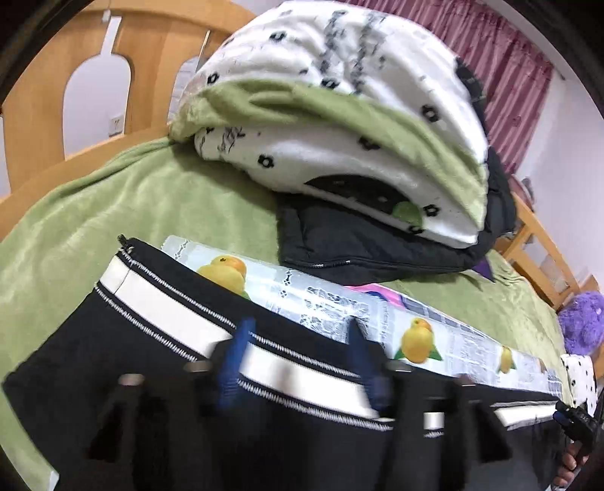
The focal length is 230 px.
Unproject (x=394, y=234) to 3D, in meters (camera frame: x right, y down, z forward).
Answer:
(0.142, -0.041, 0.320)

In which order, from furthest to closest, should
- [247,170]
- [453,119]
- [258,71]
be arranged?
[247,170]
[258,71]
[453,119]

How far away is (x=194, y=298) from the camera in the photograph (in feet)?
0.645

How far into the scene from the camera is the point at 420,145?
9.45 inches

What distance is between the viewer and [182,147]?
0.399 m

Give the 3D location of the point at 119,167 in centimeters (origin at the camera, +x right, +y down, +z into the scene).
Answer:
(-30.5, -16.1, 28.3)

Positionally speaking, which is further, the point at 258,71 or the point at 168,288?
the point at 258,71

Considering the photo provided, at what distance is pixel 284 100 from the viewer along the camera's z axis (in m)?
0.247

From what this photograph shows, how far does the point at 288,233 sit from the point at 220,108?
221mm

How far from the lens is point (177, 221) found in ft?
0.880

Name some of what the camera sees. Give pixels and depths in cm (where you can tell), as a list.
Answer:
- black zipped jacket (378, 246): 30.9 cm
- rolled white-and-green flower-print quilt (340, 113): 23.9 cm
- zigzag-stitched white band (148, 300)
- green fleece blanket (132, 196): 26.9 cm
- glossy lemon-printed plastic sheet (340, 298): 26.1 cm

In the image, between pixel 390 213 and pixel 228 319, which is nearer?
pixel 228 319

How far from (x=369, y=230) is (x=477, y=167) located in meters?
0.214

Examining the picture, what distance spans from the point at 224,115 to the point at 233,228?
178 mm

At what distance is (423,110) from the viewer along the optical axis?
0.735ft

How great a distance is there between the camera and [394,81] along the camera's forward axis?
216 millimetres

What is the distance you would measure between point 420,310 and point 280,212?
0.829 feet

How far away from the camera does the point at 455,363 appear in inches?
9.65
